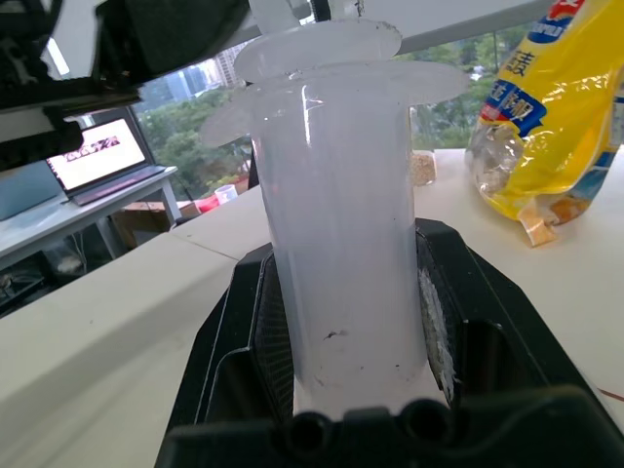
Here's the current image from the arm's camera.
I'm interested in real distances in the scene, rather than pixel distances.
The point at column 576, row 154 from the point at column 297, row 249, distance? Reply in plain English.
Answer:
My estimate is 12.6 in.
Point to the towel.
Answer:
I don't see the towel anywhere in the frame.
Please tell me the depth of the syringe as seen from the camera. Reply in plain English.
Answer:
Estimated at 3.0 in.
